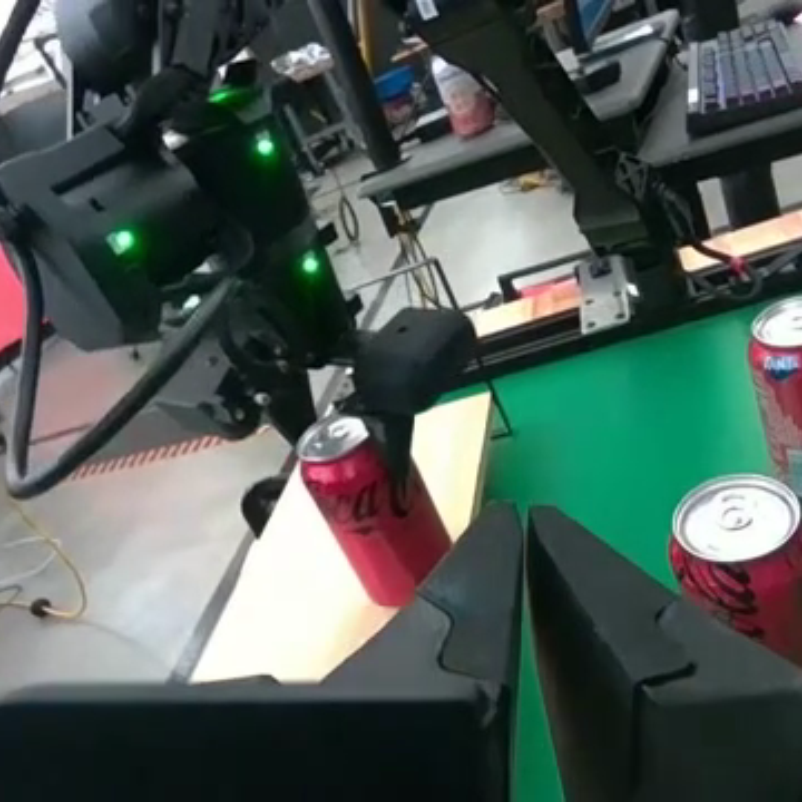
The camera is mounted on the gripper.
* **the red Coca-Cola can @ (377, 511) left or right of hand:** left
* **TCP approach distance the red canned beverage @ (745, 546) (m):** 0.17
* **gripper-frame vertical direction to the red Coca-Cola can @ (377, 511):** down
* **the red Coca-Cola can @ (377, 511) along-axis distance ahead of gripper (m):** 0.27
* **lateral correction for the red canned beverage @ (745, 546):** right
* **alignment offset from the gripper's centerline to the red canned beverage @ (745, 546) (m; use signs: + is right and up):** (0.11, -0.10)
